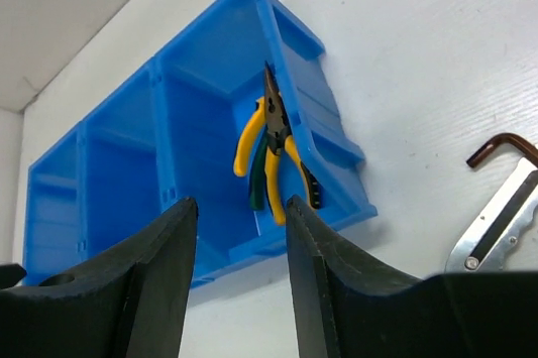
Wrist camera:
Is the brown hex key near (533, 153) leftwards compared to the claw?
no

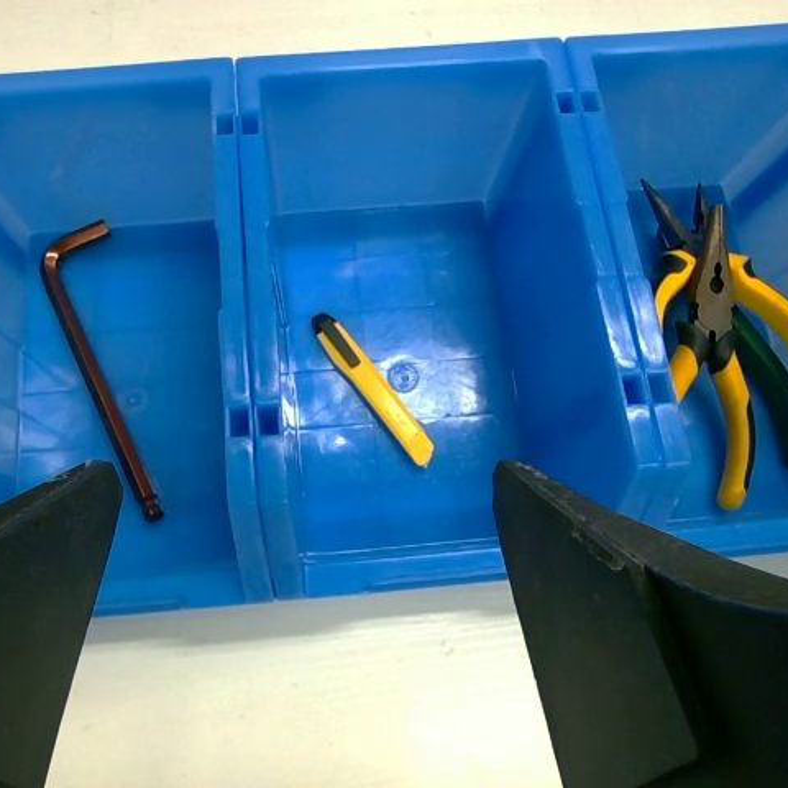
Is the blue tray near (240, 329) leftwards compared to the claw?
yes

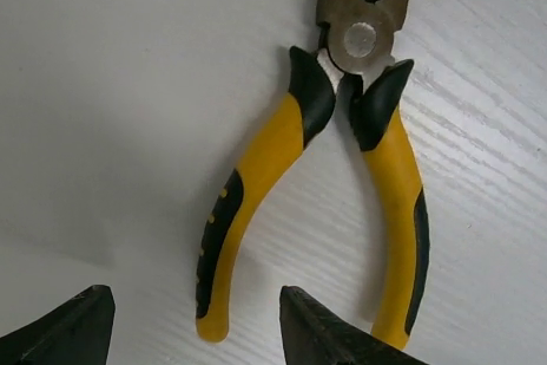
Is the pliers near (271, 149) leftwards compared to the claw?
no

